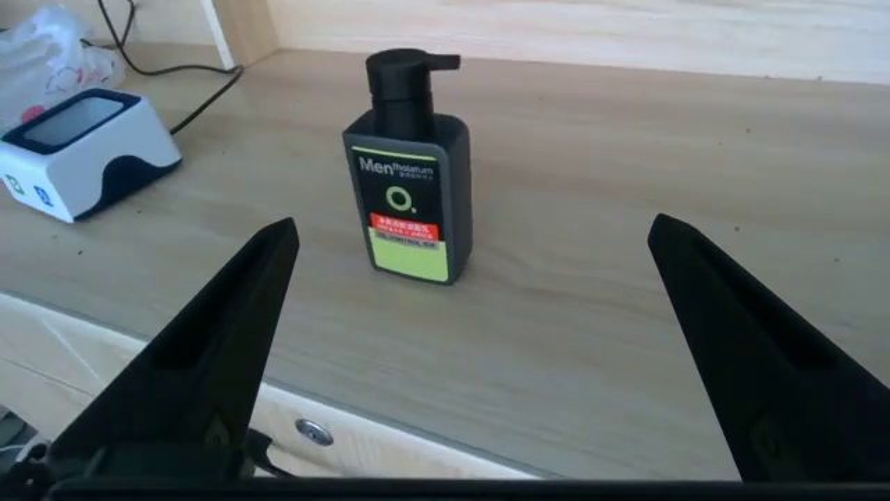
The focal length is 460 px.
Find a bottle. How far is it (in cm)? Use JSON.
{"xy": [406, 141], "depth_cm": 23.4}
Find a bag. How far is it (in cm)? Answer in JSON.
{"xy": [50, 67], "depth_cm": 56.5}
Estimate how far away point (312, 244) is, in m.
0.338
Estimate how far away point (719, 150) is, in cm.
39.6
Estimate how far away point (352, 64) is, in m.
0.619
